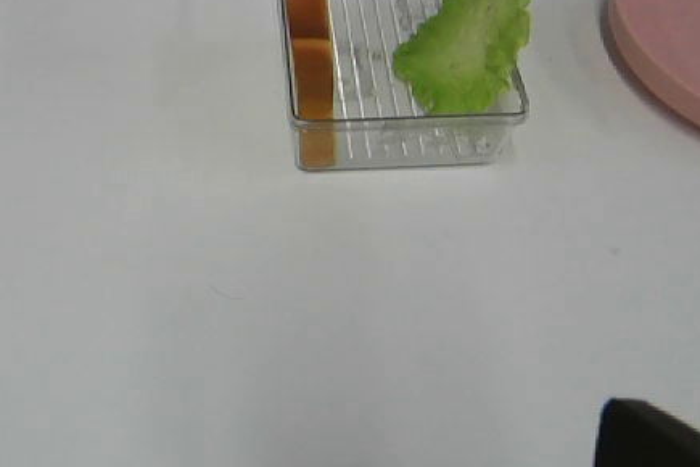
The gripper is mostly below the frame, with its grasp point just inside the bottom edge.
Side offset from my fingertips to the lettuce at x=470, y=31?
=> Right by 124 millimeters
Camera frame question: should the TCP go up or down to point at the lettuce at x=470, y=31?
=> Up
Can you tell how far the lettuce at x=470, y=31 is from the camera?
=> 490 millimeters
